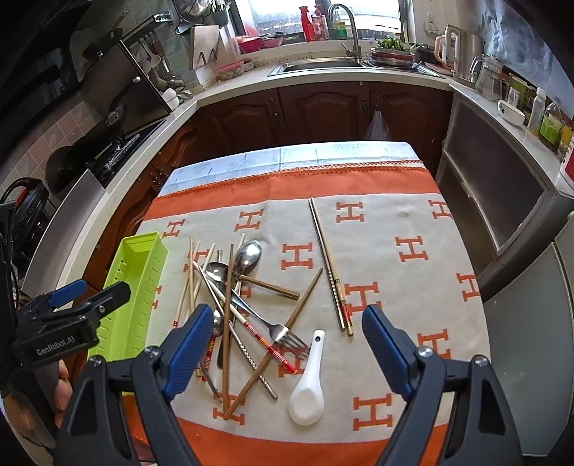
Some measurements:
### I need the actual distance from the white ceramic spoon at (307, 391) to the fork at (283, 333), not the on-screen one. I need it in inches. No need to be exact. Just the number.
3

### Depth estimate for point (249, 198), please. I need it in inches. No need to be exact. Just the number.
16

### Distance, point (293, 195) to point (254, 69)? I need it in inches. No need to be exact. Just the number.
44

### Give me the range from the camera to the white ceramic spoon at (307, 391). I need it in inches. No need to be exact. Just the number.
8

